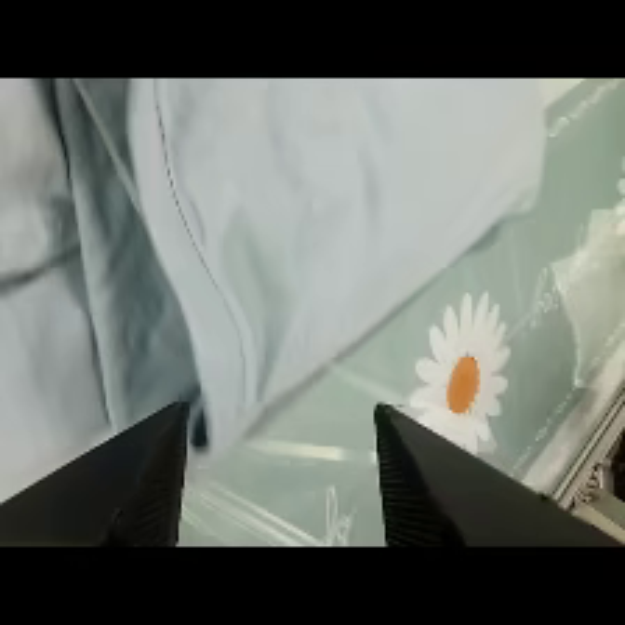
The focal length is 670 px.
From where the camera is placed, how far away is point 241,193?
0.283 meters

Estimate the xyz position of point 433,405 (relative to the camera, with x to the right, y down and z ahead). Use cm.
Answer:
(8.8, 5.1, 41.6)

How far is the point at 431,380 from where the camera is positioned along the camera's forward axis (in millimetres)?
409

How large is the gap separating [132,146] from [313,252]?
0.106m

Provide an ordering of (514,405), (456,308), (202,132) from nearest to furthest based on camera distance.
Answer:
1. (202,132)
2. (456,308)
3. (514,405)

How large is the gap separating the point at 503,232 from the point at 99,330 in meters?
0.295

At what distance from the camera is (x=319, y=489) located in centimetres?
34.9

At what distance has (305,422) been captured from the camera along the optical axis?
0.333 m

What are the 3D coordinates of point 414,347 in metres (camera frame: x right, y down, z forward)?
(0.072, 0.014, 0.391)

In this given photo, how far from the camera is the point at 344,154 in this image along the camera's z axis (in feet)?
1.063

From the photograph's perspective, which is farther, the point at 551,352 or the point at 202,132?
the point at 551,352

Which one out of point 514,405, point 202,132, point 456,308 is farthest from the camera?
point 514,405

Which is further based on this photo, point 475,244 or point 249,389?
point 475,244

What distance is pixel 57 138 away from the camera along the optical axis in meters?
0.225

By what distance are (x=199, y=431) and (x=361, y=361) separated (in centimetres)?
10.8

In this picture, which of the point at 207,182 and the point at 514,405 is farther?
the point at 514,405

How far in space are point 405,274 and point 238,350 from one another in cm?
12.4

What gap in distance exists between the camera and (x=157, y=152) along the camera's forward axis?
25.2 centimetres

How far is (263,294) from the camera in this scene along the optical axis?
0.300 meters

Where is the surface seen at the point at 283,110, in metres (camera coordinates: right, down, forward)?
(-0.004, -0.093, 0.293)

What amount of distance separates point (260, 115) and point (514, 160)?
22.2cm

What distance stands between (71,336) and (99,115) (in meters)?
0.078

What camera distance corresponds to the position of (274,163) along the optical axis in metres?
0.294
